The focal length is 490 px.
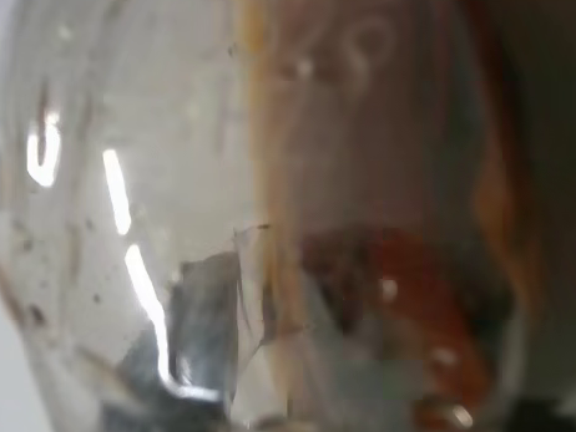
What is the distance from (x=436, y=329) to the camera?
140 millimetres

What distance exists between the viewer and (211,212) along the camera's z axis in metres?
0.180

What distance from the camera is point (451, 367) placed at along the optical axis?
11.2 cm

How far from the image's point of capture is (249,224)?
0.168 meters

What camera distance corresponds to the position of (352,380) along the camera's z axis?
0.273 feet

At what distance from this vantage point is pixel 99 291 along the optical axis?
0.193m

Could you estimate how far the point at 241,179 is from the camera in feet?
0.573

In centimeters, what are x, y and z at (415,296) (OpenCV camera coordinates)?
(3.7, 2.4, 14.4)

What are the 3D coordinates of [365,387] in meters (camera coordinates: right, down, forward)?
(0.013, 0.029, 0.081)

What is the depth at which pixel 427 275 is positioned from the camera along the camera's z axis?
148 mm

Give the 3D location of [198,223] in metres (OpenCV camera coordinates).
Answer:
(-0.033, 0.003, 0.181)

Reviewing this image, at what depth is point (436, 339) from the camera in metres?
0.134
